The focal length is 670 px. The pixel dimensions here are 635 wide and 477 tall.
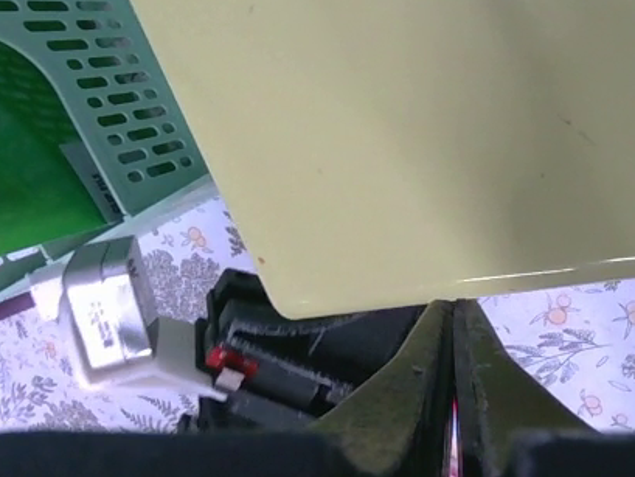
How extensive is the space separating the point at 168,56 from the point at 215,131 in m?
0.027

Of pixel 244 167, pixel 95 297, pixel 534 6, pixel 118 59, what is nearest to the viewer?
pixel 534 6

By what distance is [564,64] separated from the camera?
0.169m

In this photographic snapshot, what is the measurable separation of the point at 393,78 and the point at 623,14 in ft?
0.224

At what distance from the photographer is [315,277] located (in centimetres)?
24.3

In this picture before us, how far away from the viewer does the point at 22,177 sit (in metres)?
0.388

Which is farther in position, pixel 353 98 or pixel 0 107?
pixel 0 107

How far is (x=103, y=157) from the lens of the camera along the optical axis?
41.8 cm

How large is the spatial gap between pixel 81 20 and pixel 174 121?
7.9 cm

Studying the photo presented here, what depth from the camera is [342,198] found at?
0.226m

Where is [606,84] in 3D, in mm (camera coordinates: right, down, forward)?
(76, -41, 166)

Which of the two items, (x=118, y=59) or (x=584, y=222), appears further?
(x=118, y=59)

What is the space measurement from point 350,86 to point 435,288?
0.071 metres

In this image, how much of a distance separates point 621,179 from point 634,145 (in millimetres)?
11

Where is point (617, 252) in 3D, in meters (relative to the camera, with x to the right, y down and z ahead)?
(0.089, 0.004, 0.187)

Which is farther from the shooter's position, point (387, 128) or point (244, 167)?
point (244, 167)

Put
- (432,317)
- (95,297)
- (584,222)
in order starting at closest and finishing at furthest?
(432,317) < (584,222) < (95,297)

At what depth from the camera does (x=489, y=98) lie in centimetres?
18.5

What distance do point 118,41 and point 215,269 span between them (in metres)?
0.168

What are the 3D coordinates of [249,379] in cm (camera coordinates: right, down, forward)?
(-2.6, 5.7, 28.4)

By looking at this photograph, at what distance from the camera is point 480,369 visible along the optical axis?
0.096 m

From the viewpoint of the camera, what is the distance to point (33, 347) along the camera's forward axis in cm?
66.1

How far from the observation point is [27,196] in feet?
1.259
